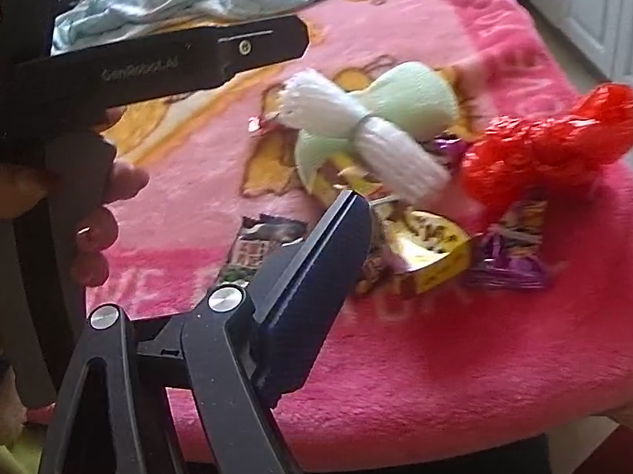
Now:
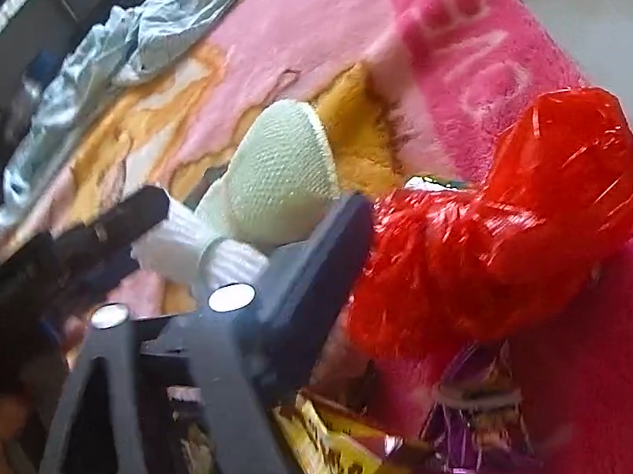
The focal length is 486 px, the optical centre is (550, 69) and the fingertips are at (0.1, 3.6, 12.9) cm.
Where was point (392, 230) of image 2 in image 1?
[514, 123]
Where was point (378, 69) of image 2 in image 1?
[467, 74]
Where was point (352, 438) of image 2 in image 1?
[452, 224]
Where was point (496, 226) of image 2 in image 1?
[576, 123]
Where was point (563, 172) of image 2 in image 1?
[609, 112]
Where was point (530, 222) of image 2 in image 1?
[594, 122]
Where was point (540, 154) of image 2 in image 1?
[602, 100]
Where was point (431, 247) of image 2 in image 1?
[537, 130]
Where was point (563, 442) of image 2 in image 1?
[560, 269]
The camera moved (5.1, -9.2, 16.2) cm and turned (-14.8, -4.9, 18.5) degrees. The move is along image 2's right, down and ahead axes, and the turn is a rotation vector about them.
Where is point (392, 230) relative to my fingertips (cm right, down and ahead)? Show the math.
Match in image 1: (514, 123)
Lens distortion: large, but it has little effect on this depth
With the camera's turn undone = (514, 123) rotated by (14.8, 4.9, -18.5) degrees = (554, 1)
Disparity in y = 1 - 230 = -229 px
Pixels from centre = 1 - 69 = -68 px
Depth = (focal length × move down - pixels from centre × move ahead) / disparity = (486 × (-9.2) - (-68) × 16.2) / (-229) = (-4471.2 - (-1101.6)) / (-229) = -3369.6 / (-229) = 14.7 cm
Right of the camera ≈ -5.2 cm
Down from the camera ≈ 5.3 cm
From the fingertips = (right, down, depth) - fingertips = (-5.2, 5.3, 14.7) - (0.1, 3.6, 12.9) = (-5.3, 1.7, 1.8) cm
Between the fingers? no
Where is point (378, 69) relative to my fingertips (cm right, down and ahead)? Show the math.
Match in image 1: (467, 74)
Lens distortion: small
With the camera's turn undone = (467, 74) rotated by (14.8, 4.9, -18.5) degrees = (493, -31)
Disparity in x = 493 - 378 = 115 px
Pixels from centre = 493 - 550 = -57 px
Depth = (focal length × move right - pixels from centre × move ahead) / disparity = (486 × 5.1 - (-57) × 16.2) / 115 = (2478.6 - (-923.4)) / 115 = 3402 / 115 = 29.6 cm
Right of the camera ≈ -10.9 cm
Down from the camera ≈ 0.0 cm
From the fingertips = (right, down, depth) - fingertips = (-10.9, 0.0, 29.6) - (0.1, 3.6, 12.9) = (-11.0, -3.6, 16.7) cm
Between the fingers? no
